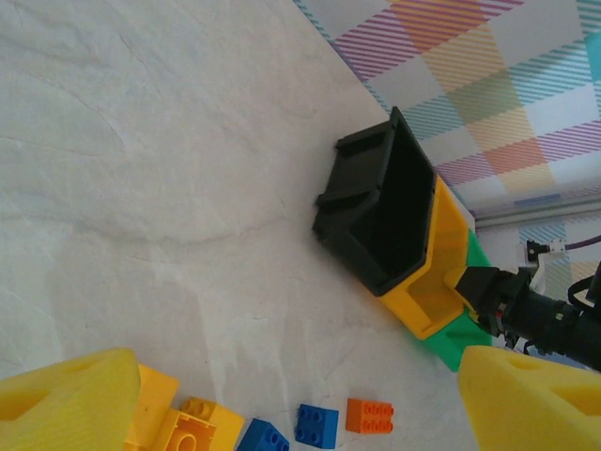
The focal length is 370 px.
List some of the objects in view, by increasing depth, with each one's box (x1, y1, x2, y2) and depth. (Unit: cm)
1. yellow toy brick: [125, 365, 178, 450], 21.6 cm
2. yellow toy brick: [181, 397, 245, 451], 24.8 cm
3. blue toy brick: [295, 404, 339, 449], 32.3 cm
4. black plastic bin: [313, 107, 436, 296], 35.3 cm
5. orange toy brick: [346, 398, 394, 434], 38.3 cm
6. yellow plastic bin: [379, 177, 469, 339], 50.2 cm

